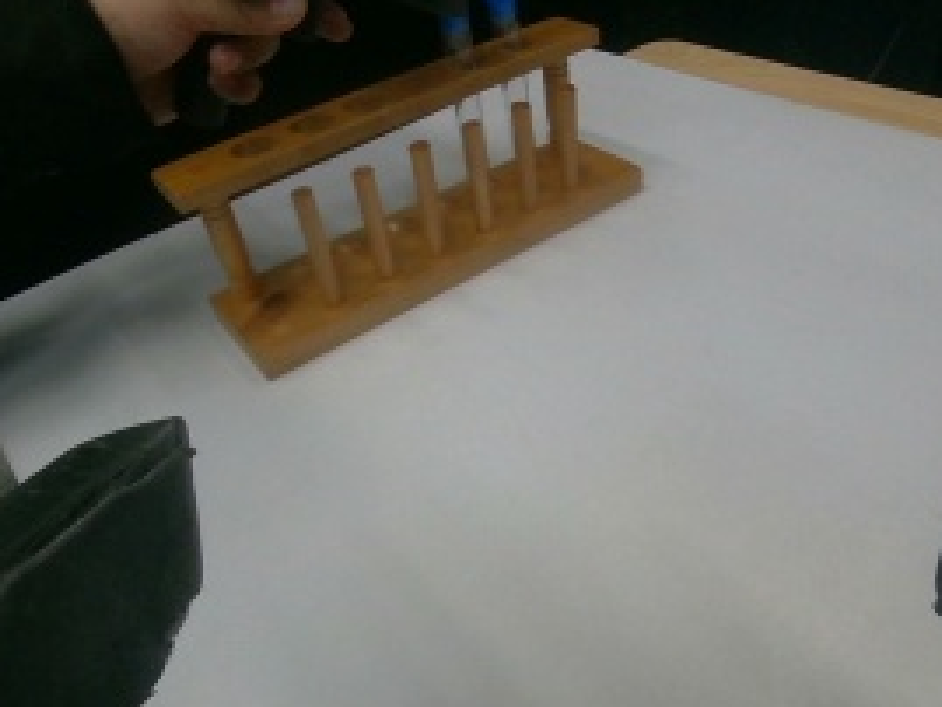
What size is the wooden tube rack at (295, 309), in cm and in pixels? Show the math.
Real size: about 20.6 cm
Edges: (227, 268), (577, 107)
Size in the image = sqrt((577 - 227)^2 + (268 - 107)^2) = 385 px
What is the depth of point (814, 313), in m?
0.341
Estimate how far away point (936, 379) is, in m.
0.301
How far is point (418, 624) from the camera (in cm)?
25.0
